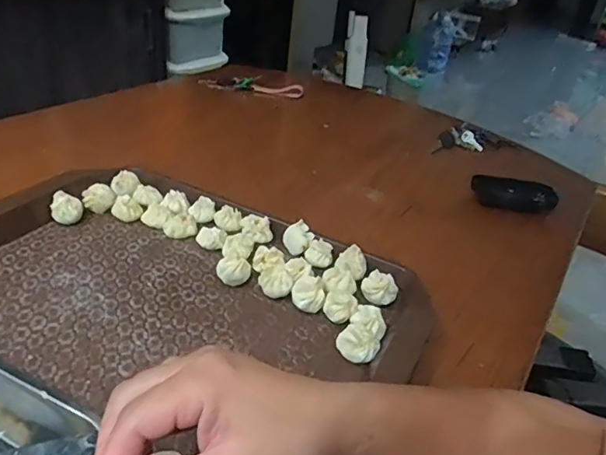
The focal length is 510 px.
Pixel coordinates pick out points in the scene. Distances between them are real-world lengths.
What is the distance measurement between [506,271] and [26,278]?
0.487 m

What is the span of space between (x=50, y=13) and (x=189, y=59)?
562mm

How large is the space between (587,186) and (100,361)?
954 mm

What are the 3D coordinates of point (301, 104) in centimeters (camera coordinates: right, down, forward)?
(-0.2, -24.1, 100.7)

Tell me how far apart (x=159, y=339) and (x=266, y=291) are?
10.4 centimetres

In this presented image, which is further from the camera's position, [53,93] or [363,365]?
[53,93]

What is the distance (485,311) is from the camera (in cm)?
57.7

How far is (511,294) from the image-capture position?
569mm

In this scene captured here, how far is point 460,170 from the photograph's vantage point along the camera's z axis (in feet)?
2.645

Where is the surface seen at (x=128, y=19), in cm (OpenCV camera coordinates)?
(-58.7, -69.8, 173.5)

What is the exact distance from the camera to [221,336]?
0.422m

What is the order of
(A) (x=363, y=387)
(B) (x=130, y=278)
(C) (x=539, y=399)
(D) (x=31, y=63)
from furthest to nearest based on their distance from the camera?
1. (D) (x=31, y=63)
2. (B) (x=130, y=278)
3. (C) (x=539, y=399)
4. (A) (x=363, y=387)

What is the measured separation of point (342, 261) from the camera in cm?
49.3

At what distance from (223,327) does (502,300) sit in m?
0.321

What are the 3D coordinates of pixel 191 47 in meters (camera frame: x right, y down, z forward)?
(-0.421, -0.680, 1.943)

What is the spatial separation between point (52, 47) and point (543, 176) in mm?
1339

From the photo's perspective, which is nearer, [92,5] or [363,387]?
[363,387]

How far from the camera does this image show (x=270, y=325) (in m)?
0.440

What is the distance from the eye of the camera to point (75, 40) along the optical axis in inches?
61.11

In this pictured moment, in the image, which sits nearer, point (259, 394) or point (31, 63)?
point (259, 394)

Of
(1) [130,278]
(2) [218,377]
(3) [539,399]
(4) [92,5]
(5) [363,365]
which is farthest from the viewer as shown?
(4) [92,5]

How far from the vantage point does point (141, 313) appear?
43.3 centimetres

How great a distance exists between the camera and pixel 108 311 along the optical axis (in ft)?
1.417
